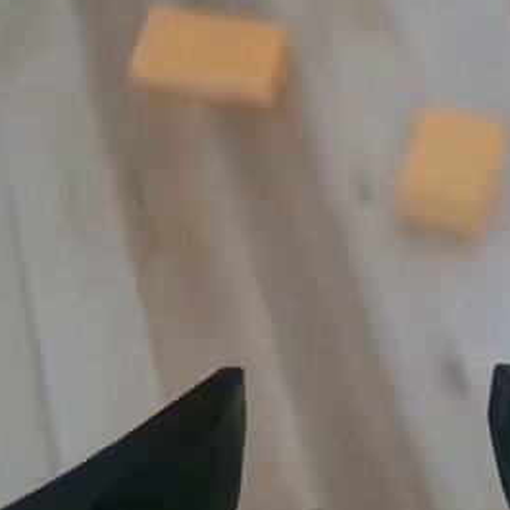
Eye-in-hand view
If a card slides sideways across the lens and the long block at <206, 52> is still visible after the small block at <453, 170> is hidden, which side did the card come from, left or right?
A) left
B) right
B
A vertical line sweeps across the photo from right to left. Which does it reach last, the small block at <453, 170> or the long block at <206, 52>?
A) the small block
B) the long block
B
